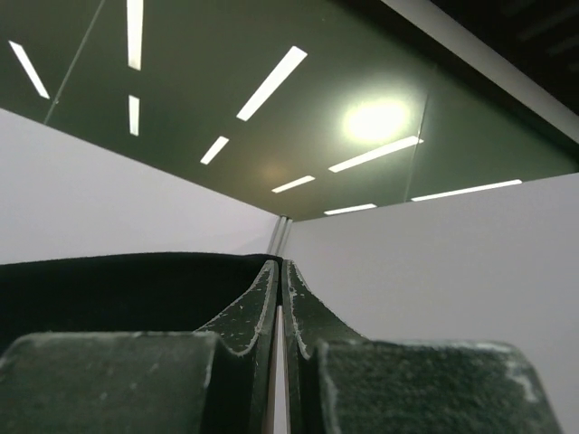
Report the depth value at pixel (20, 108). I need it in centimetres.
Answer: 85cm.
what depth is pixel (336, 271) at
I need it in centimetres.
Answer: 71cm.
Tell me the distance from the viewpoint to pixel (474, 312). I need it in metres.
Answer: 0.43m.
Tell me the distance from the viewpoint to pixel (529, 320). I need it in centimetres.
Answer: 38cm.
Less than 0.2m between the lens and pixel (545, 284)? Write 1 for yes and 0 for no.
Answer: 0
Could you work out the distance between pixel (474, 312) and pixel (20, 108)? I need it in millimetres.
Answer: 1044mm.
